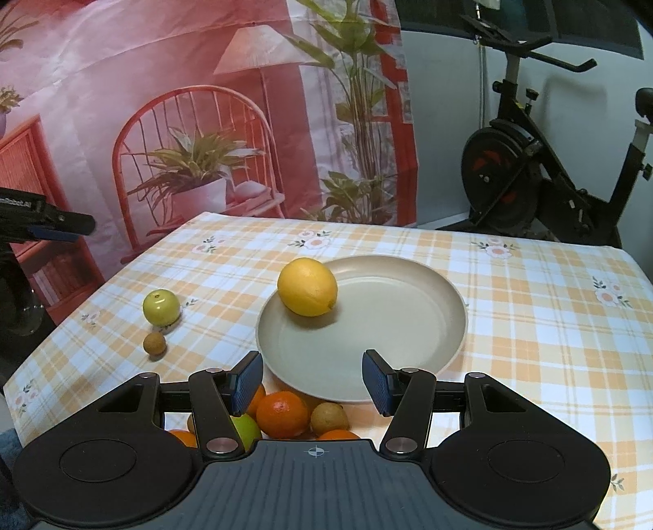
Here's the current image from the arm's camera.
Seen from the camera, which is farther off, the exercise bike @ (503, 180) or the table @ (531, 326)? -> the exercise bike
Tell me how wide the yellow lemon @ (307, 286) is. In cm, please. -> 6.0 cm
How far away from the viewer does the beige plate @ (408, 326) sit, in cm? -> 28.0 cm
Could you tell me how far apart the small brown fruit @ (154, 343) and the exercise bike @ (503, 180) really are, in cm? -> 131.6 cm
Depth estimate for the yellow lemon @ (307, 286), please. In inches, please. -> 11.5 in
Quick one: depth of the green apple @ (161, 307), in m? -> 0.332 m
